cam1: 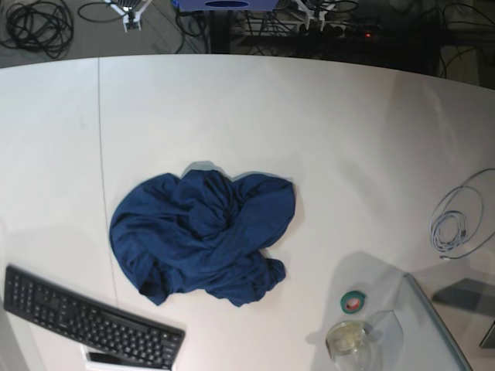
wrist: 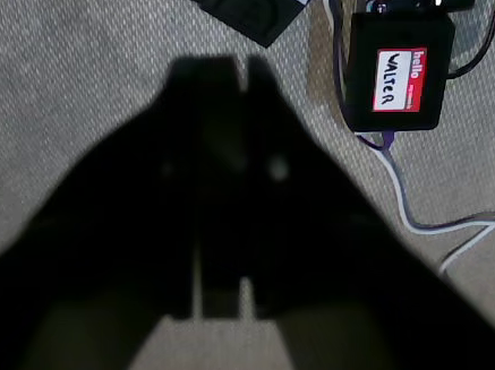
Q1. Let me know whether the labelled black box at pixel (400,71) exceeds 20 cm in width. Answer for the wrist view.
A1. Nope.

